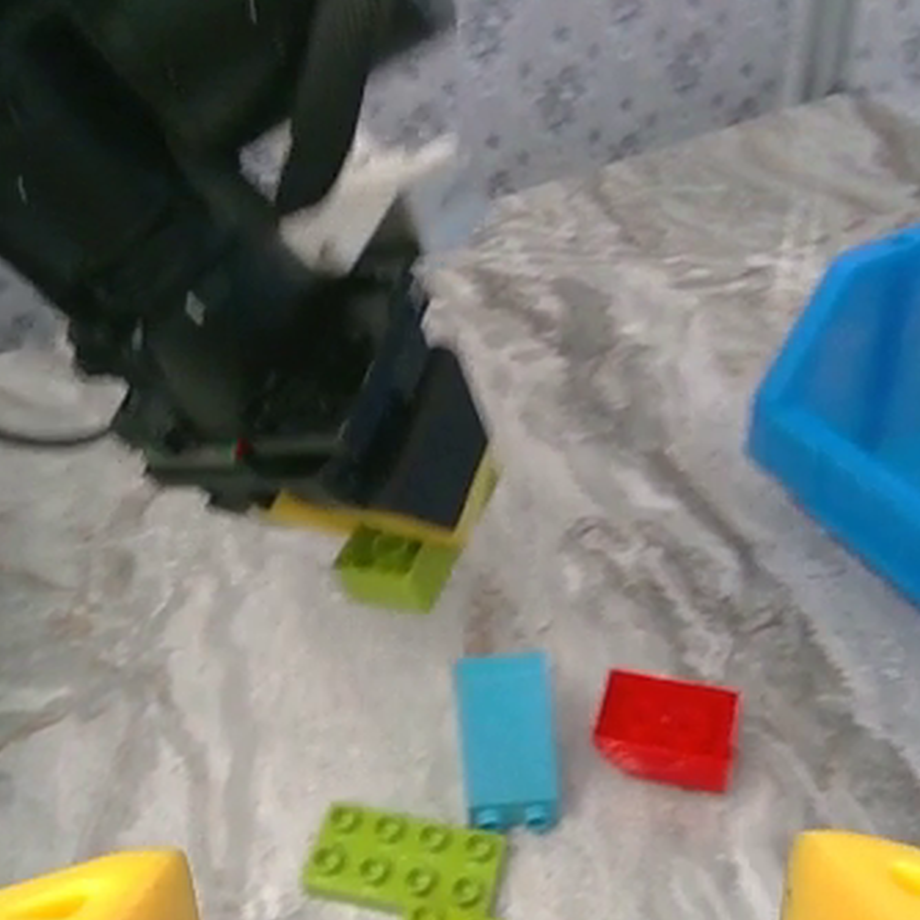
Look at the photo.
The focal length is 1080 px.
Q1. To move the red lego near (667, 731) to the centre of the picture, should it be slid right or left?
A1. left

Q2. Which side of the red lego near (667, 731) would you tap to send it toward the middle of the picture, right or left?
A2. right

